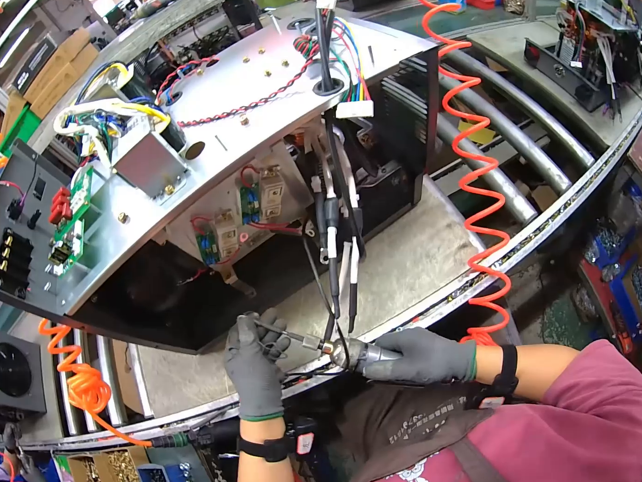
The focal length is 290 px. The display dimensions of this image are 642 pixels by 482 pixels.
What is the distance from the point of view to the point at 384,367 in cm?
31.3

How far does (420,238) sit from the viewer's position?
465 mm

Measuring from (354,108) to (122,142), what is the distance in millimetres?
207

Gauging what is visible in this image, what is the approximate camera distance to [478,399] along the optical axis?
0.299m

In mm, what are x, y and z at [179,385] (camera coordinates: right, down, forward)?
(-269, 281, 452)

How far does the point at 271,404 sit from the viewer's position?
0.315 m

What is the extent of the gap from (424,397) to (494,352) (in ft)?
0.681

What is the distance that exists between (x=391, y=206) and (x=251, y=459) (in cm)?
45.4

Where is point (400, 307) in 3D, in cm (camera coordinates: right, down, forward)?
(12.5, 10.2, 42.8)

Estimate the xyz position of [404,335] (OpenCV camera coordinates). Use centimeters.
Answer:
(11.3, 12.5, 35.6)

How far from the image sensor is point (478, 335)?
38.8 cm

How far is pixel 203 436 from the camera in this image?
0.360m

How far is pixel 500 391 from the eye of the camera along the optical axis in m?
0.269

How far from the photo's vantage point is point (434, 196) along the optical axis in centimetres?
49.1

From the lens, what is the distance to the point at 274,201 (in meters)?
0.371
